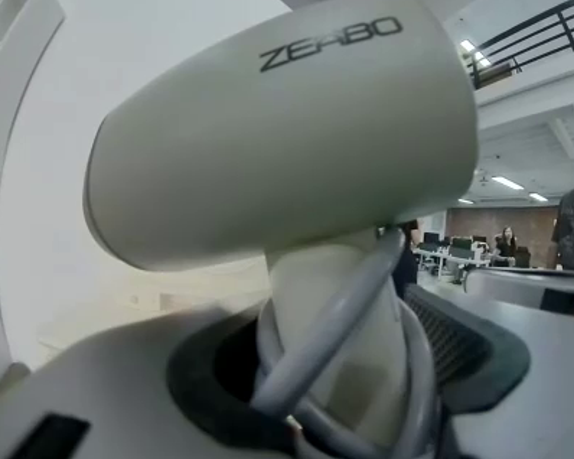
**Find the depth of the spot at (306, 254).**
About 8.6 cm.

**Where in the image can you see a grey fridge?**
Not found.

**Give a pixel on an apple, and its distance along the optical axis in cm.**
Can't see any apple.

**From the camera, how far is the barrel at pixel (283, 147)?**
About 6.3 cm.

